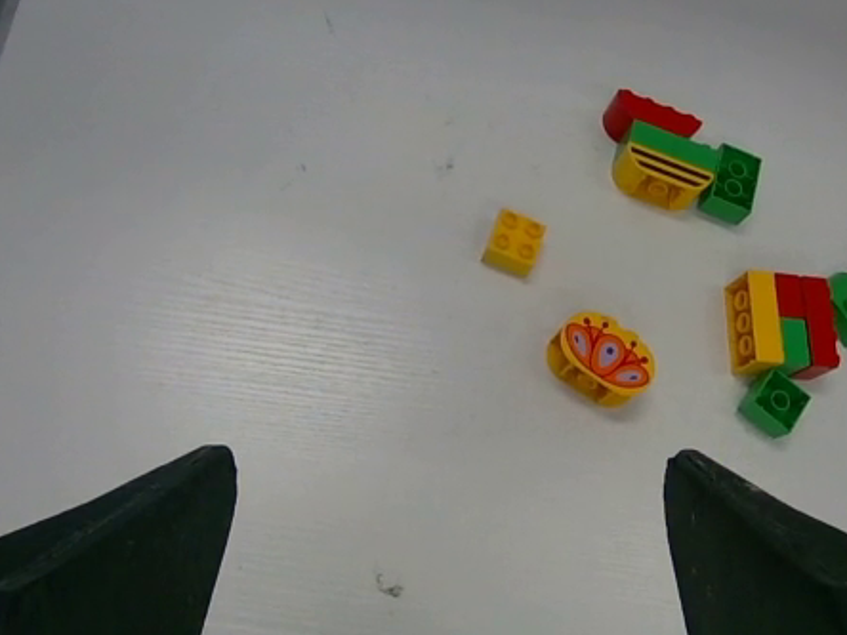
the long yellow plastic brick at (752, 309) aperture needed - 0.033 m
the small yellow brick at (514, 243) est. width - 0.032 m
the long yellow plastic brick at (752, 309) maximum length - 0.066 m
